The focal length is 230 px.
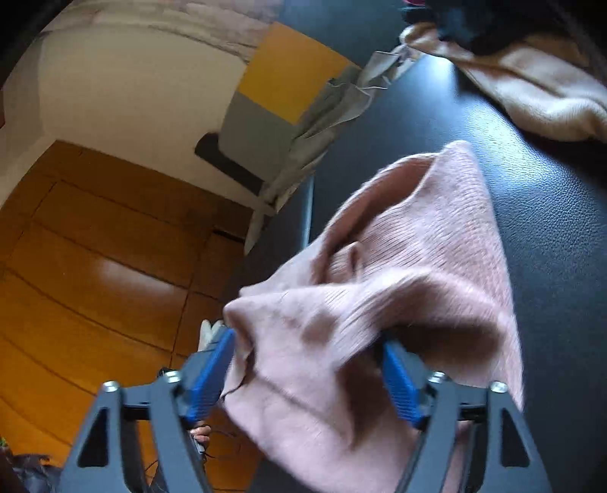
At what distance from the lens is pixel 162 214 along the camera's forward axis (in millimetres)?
1175

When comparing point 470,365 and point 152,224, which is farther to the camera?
point 152,224

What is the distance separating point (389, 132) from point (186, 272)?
3.847ft

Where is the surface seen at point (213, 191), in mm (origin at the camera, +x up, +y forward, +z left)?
(466, 1402, 565)

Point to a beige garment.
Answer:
(531, 95)

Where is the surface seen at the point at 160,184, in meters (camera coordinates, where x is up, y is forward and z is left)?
(0.498, 1.228, 0.884)

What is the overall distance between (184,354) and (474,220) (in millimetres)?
1190

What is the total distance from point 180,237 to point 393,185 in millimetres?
1283

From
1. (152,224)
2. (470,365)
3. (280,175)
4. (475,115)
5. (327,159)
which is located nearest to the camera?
(470,365)

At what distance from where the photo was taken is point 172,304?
3.409ft

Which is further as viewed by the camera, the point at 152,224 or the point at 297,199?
the point at 152,224

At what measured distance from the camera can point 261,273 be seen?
0.466 metres

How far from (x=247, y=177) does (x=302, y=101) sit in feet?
1.810

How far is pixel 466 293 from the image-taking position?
0.074 m

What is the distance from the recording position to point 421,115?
0.176m

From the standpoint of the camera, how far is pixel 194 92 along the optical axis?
2.691 ft

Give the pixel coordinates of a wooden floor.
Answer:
(95, 266)

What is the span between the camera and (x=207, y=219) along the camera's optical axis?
1.323 m

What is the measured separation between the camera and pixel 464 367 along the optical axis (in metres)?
0.076
